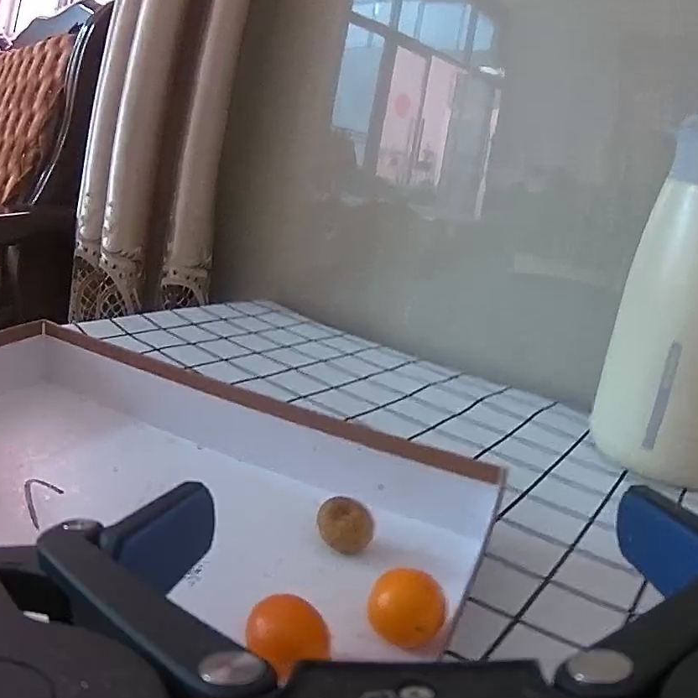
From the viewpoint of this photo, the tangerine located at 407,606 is 8.8 inches away.
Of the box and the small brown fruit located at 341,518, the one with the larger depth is the box.
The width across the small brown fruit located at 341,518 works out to 1.1 inches.
